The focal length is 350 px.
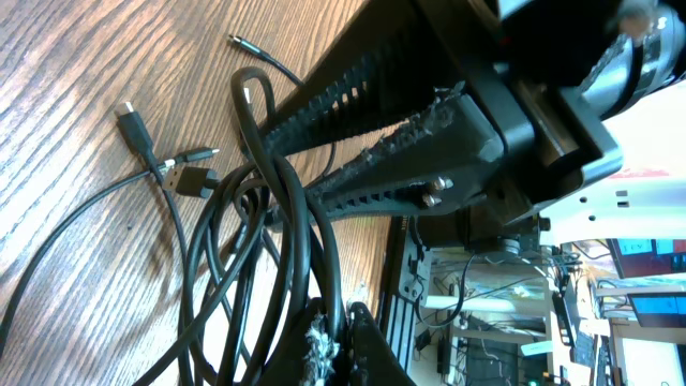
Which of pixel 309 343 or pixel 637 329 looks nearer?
pixel 309 343

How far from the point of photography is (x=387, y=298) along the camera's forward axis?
0.41 meters

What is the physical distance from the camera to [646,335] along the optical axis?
2.00 metres

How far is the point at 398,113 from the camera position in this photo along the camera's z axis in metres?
0.15

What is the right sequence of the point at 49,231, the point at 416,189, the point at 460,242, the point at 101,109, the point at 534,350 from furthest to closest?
the point at 534,350 → the point at 460,242 → the point at 101,109 → the point at 49,231 → the point at 416,189

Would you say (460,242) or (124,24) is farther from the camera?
(460,242)

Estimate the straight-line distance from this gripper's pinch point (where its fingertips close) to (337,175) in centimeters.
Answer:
4.5

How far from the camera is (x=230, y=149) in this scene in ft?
0.94

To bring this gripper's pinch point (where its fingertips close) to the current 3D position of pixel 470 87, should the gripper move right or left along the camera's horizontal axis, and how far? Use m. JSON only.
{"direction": "right", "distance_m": 0.038}

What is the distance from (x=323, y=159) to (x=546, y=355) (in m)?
1.17

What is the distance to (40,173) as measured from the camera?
189 mm

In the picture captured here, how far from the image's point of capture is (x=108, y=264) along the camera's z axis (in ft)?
0.69

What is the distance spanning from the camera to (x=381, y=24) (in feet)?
0.37

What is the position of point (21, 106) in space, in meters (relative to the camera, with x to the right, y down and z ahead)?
(-0.174, -0.047, 0.187)

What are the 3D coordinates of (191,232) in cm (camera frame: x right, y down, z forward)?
(-11.0, 2.8, 25.0)

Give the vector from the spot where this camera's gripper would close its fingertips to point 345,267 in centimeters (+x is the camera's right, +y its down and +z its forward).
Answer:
(0.3, 4.6, 28.1)

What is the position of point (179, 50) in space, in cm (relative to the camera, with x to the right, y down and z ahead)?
(-12.4, -10.7, 26.0)

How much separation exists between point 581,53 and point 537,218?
0.28 m

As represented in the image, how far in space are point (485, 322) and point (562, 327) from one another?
4.494 ft

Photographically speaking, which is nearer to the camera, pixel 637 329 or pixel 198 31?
pixel 198 31

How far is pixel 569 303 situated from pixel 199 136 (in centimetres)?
140.9

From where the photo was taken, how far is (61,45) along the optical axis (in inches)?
8.02

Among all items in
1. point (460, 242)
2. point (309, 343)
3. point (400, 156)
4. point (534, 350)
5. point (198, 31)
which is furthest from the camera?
point (534, 350)

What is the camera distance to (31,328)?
0.18 meters

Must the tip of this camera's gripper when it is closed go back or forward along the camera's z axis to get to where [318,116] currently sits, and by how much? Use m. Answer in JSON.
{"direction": "forward", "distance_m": 0.040}

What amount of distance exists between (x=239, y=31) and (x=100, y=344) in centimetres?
25.8

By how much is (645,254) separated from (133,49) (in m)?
1.87
